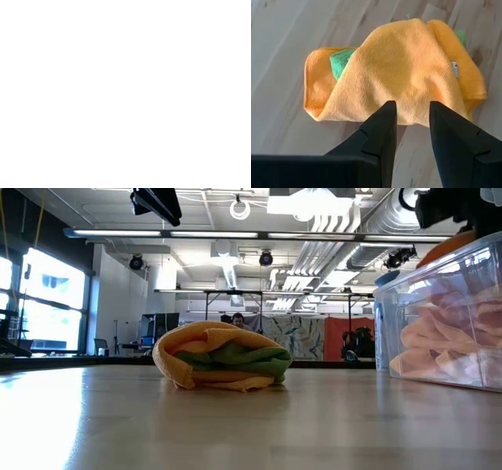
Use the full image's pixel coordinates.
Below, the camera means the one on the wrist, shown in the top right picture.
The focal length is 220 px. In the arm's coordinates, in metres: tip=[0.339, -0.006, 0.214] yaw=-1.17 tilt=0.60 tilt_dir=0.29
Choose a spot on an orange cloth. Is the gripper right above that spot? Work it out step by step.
Orange cloth: pixel (400, 72)
Where the gripper would land: (391, 124)
Offset right in the picture ≈ 0.009 m
Offset up in the picture ≈ 0.066 m
Picture right, in the arm's axes = (cos(yaw), sin(yaw)) = (cos(-1.17), sin(-1.17)) = (0.390, -0.921)
Picture up, in the arm's axes = (-sin(yaw), cos(yaw)) = (0.921, 0.390)
Move = offset right * picture right + offset up * picture up = 0.009 * (0.390, -0.921) + 0.066 * (0.921, 0.390) = (0.064, 0.017) m
Goal = tip + move = (0.339, -0.006) + (0.064, 0.017) = (0.403, 0.011) m
Distance to move = sqrt(0.064^2 + 0.017^2) = 0.066 m
Lined up (within 0.02 m)? 0.066 >= 0.02, so no
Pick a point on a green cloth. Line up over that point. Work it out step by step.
Green cloth: pixel (340, 59)
Where the gripper would land: (391, 124)
Offset right in the picture ≈ -0.074 m
Offset up in the picture ≈ 0.087 m
Picture right, in the arm's axes = (cos(yaw), sin(yaw)) = (cos(-1.17), sin(-1.17)) = (0.390, -0.921)
Picture up, in the arm's axes = (-sin(yaw), cos(yaw)) = (0.921, 0.390)
Move = offset right * picture right + offset up * picture up = -0.074 * (0.390, -0.921) + 0.087 * (0.921, 0.390) = (0.051, 0.102) m
Goal = tip + move = (0.339, -0.006) + (0.051, 0.102) = (0.390, 0.096) m
Distance to move = sqrt(0.051^2 + 0.102^2) = 0.114 m
Lined up before the move (within 0.02 m)? 0.114 >= 0.02, so no
